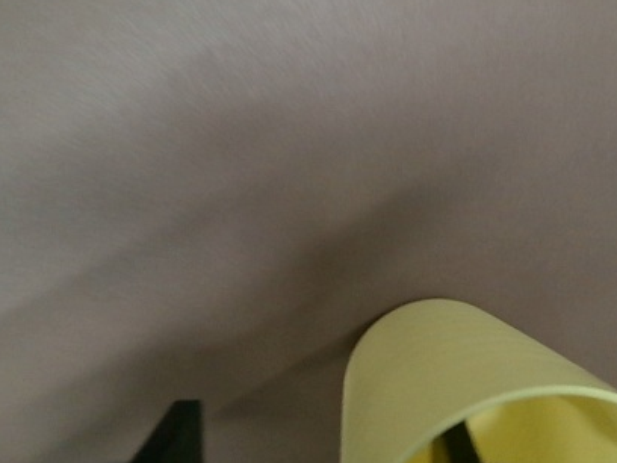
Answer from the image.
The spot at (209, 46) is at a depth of 0.162m.
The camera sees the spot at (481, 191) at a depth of 0.177m.
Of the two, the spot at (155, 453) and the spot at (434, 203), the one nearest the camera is the spot at (155, 453).
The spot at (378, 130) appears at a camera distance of 0.170m.
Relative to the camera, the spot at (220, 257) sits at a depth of 0.177m.
